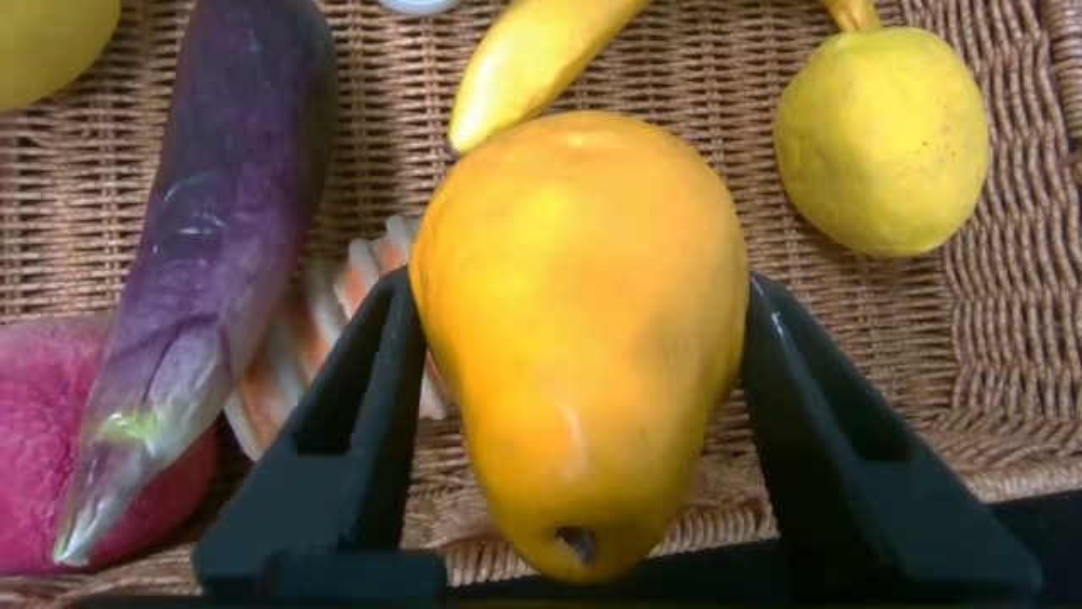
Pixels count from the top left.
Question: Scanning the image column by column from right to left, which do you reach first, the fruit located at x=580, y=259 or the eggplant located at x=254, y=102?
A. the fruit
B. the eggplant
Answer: A

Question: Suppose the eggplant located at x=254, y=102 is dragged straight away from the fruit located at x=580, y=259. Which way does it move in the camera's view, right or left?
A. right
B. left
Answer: B

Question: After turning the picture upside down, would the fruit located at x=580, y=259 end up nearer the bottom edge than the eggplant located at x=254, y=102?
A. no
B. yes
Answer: A

